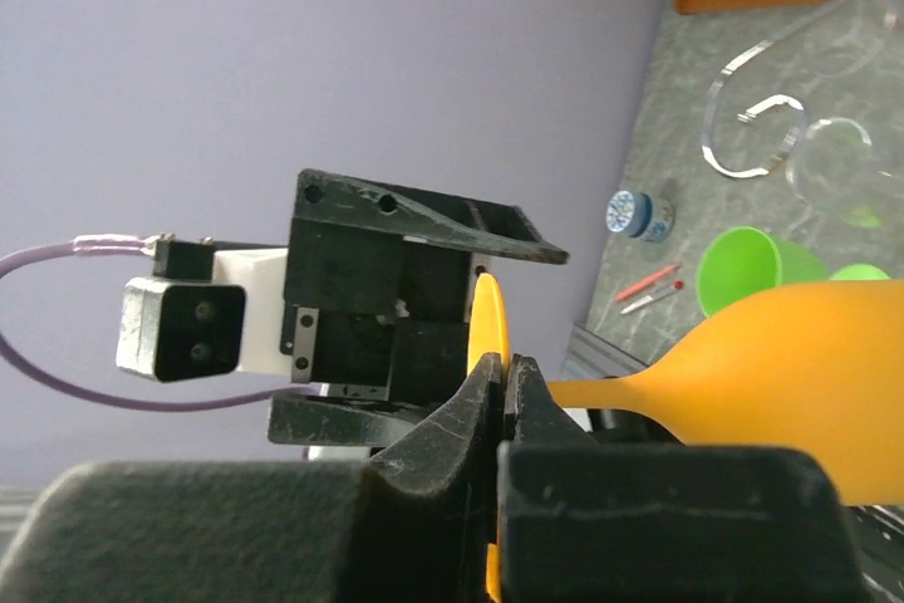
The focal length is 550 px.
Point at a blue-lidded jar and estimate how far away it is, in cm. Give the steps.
Location: (639, 216)
Edge pixels: (608, 207), (672, 225)
Size in the image = √((672 − 608)² + (225 − 207)²) = 66 px
Physical size ≈ 9.2 cm
Distance = focal length × physical size / size in the image = 550 × 9.2 / 66 = 76.7 cm
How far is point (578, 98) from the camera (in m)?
0.836
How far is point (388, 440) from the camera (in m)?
0.226
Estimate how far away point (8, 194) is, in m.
0.598
